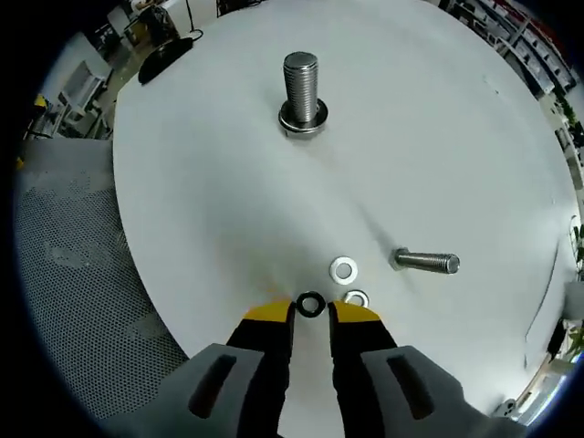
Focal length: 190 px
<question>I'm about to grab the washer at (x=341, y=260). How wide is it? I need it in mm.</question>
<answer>19 mm</answer>
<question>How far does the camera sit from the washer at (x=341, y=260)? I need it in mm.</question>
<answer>125 mm</answer>
